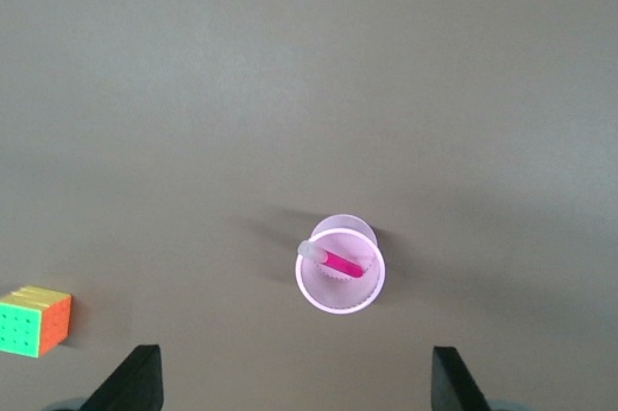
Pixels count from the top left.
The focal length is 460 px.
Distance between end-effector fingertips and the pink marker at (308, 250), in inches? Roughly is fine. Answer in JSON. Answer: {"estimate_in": 11}
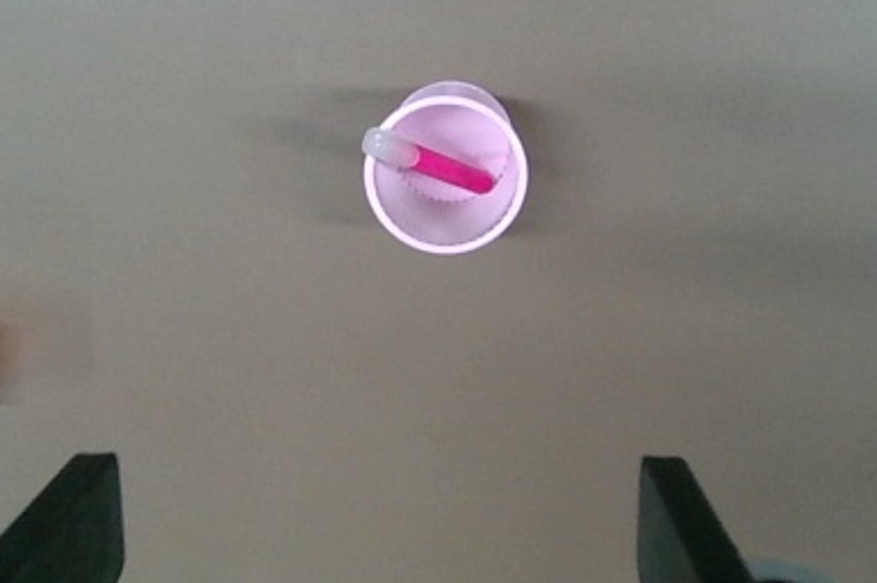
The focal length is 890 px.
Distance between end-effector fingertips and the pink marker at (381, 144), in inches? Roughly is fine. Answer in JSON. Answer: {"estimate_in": 13}
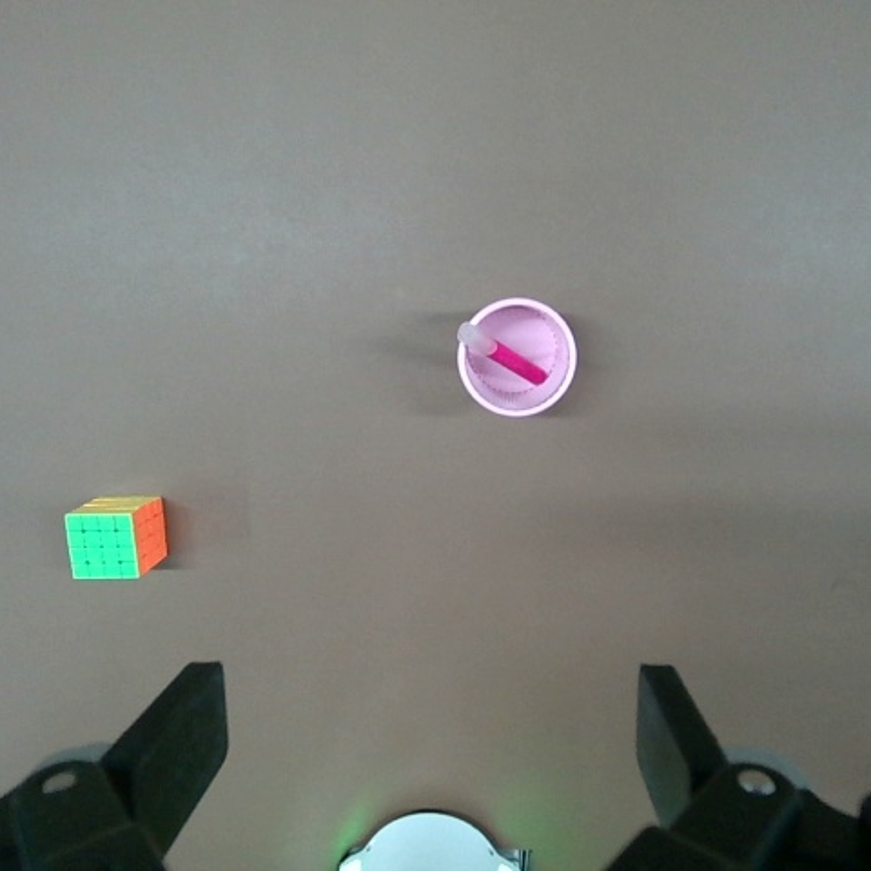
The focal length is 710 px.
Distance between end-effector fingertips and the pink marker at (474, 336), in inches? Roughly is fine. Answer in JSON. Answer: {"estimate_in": 15}
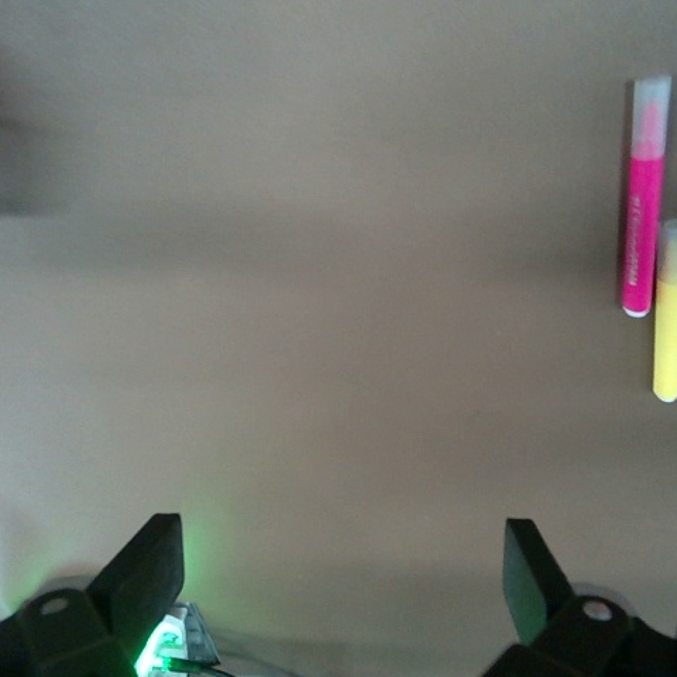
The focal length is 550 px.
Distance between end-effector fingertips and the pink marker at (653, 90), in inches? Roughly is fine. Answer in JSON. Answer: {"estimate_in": 10}
